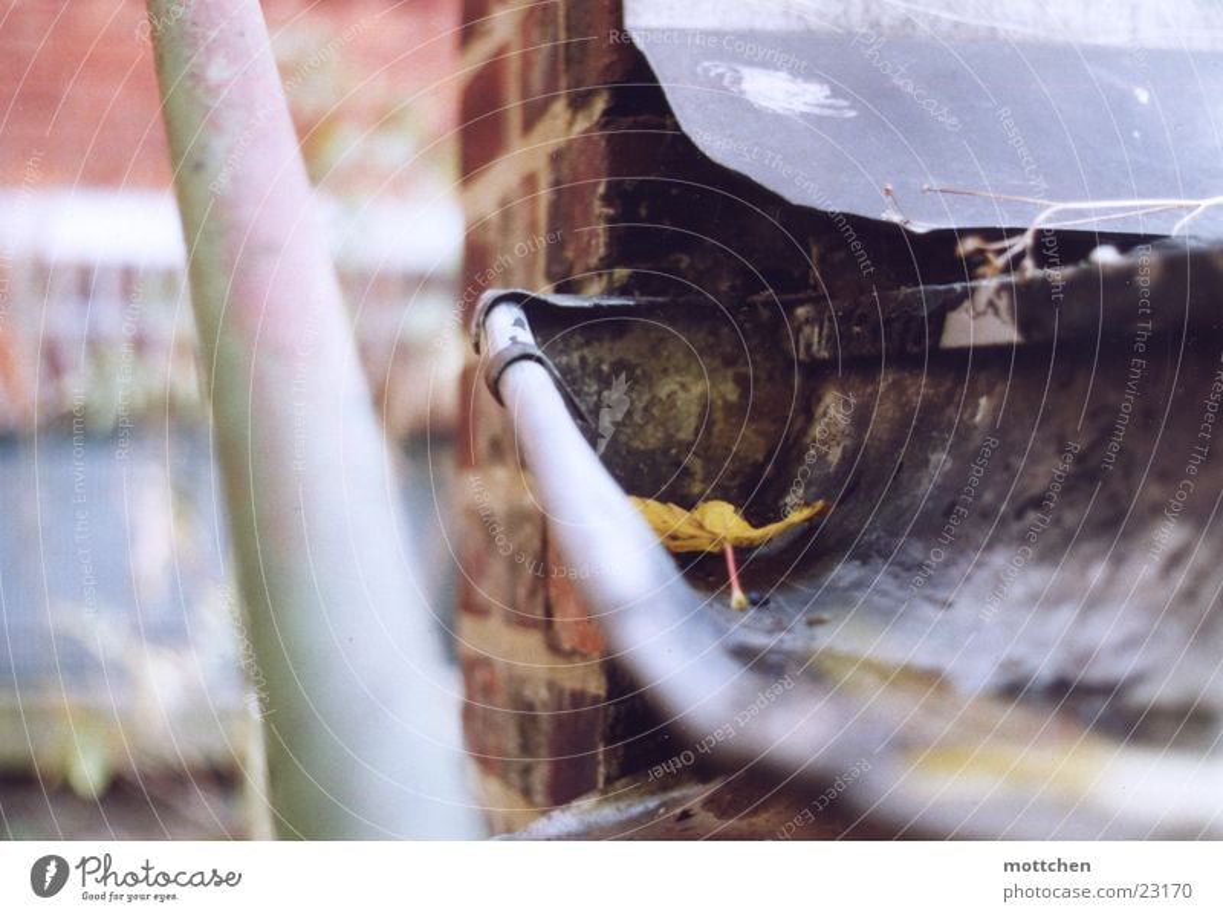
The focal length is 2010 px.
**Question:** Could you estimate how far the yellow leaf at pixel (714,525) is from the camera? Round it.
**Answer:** 74 cm, roughly.

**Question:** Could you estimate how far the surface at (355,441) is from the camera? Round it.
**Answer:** 74 cm, roughly.

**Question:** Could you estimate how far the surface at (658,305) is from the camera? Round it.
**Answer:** 75 cm, roughly.

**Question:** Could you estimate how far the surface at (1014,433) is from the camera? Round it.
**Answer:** 70 cm, roughly.

